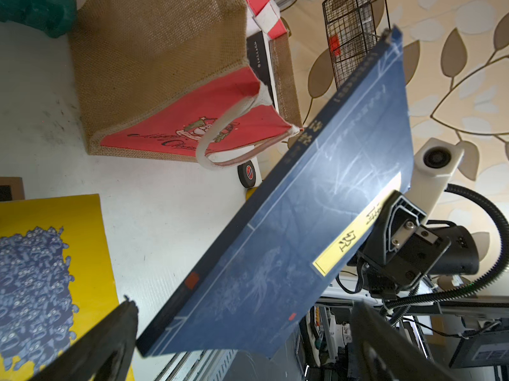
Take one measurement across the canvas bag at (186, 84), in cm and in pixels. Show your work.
Actual span ≈ 33.7 cm
Edge pixels: (76, 84), (294, 84)
Span in the image = 294 − 76 = 218 px
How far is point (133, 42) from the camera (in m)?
0.268
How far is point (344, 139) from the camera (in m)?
0.128
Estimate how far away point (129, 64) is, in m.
0.278
